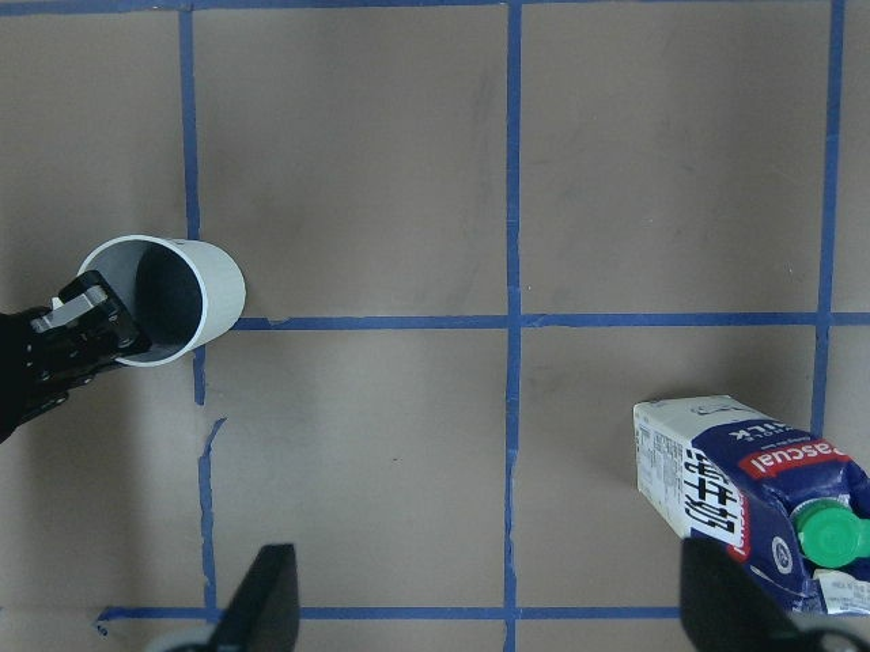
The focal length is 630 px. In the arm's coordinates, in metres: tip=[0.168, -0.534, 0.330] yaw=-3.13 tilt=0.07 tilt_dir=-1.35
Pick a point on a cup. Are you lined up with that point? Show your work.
Cup: pixel (180, 288)
Spot straight below the gripper: (460, 380)
Gap right in the image ≈ -0.215 m
Gap up in the image ≈ 0.075 m
Image right, in the arm's axes = (cos(yaw), sin(yaw)) = (cos(-3.13), sin(-3.13)) = (-1.000, -0.012)
Image up, in the arm's axes = (-sin(yaw), cos(yaw)) = (0.012, -1.000)
Move = gap right · image right + gap up · image up = -0.215 · (-1.000, -0.012) + 0.075 · (0.012, -1.000) = (0.216, -0.072) m
Target = tip + move = (0.168, -0.534) + (0.216, -0.072) = (0.384, -0.606) m
Distance to move = √(0.216² + (-0.072)²) = 0.228 m
Lined up (within 0.02 m)? 0.228 ≥ 0.02, so no
